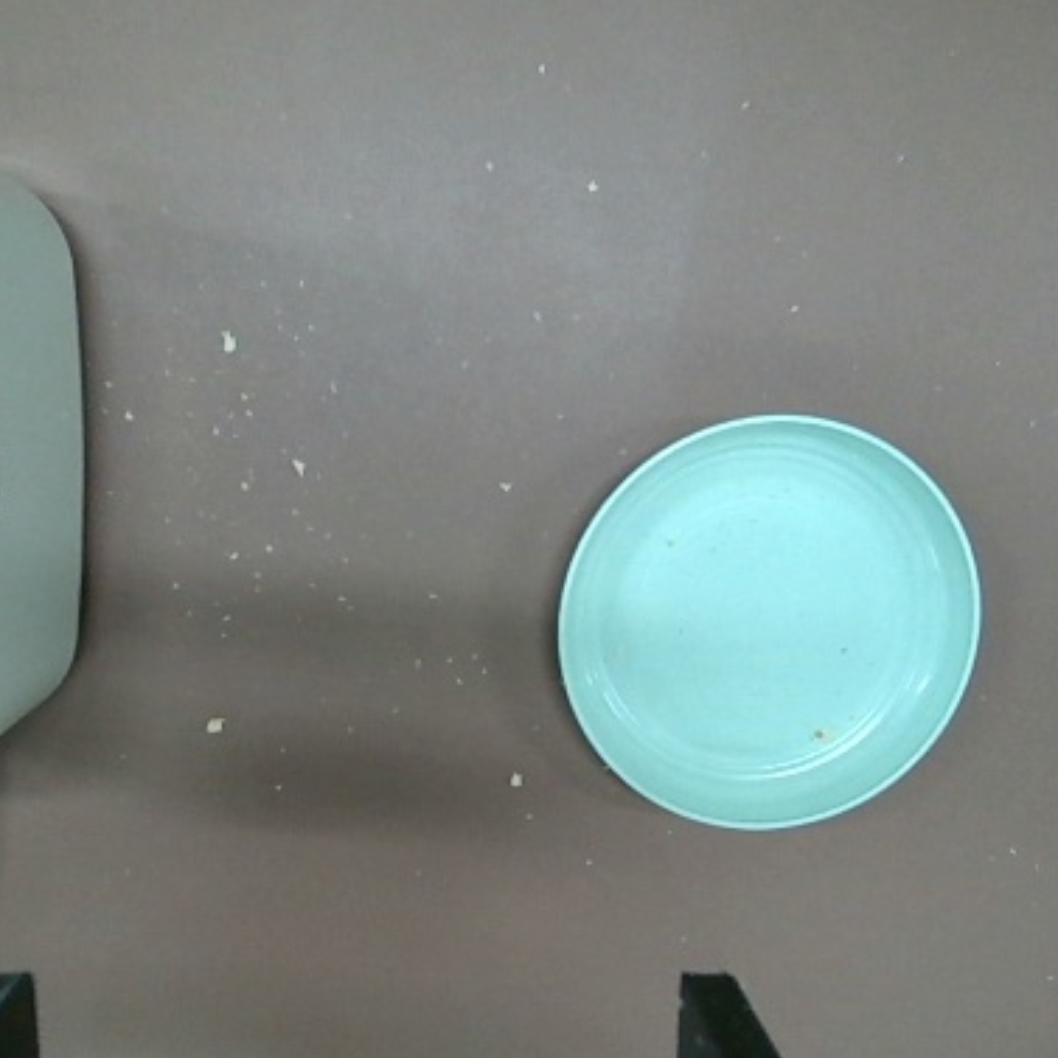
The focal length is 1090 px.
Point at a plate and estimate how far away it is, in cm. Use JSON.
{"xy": [773, 593], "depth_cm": 52.3}
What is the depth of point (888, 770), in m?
0.531
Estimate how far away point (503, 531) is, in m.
0.522
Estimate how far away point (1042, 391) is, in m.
0.511
